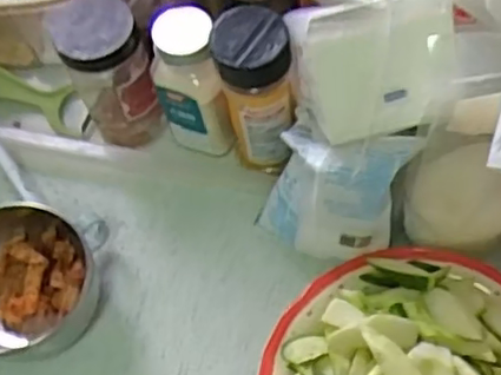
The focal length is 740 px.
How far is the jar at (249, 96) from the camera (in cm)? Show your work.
Endpoints: (245, 4), (262, 171)
Actual span ≈ 12.3 cm
Span in the image = √((262 − 245)² + (171 − 4)²) = 168 px
Depth = focal length × actual span / span in the image = 740 × 12.3 / 168 = 54.2 cm
